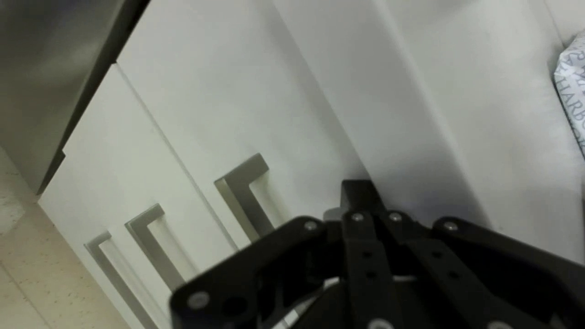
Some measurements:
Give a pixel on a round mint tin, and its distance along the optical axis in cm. I don't see any round mint tin in this image.
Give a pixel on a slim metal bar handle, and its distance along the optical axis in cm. <241, 187>, 19.5 cm
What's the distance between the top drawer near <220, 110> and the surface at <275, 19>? 7.2 cm
